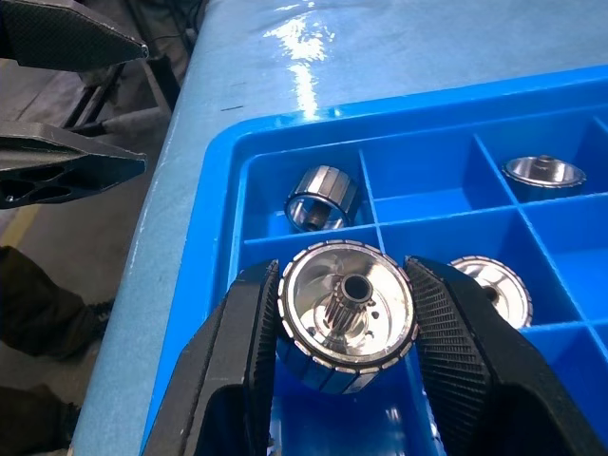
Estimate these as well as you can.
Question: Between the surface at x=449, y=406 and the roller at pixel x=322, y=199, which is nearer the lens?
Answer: The surface at x=449, y=406 is closer.

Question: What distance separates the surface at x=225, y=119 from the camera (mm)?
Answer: Around 305 millimeters.

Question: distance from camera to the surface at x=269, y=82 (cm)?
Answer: 33.6 centimeters from the camera.

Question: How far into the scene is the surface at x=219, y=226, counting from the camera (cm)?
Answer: About 14.0 centimeters.

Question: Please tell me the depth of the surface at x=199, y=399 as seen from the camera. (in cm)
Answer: Approximately 5.7 centimeters.

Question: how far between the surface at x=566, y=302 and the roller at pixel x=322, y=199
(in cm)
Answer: approx 9.8 centimeters

